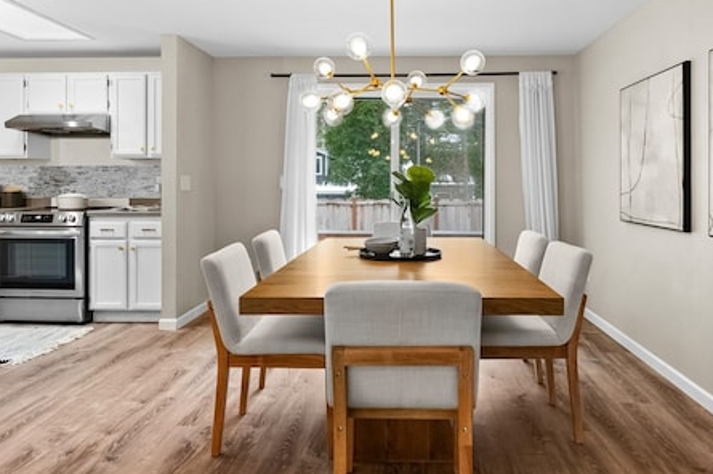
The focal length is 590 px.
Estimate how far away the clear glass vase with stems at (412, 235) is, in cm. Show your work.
Edge pixels: (409, 206), (407, 258)
Physical size ≈ 27.2 cm
Size in the image = √((409 - 407)² + (258 - 206)²) = 52 px
Distance from the camera = focal length × physical size / size in the image = 590 × 27.2 / 52 = 308.6 cm
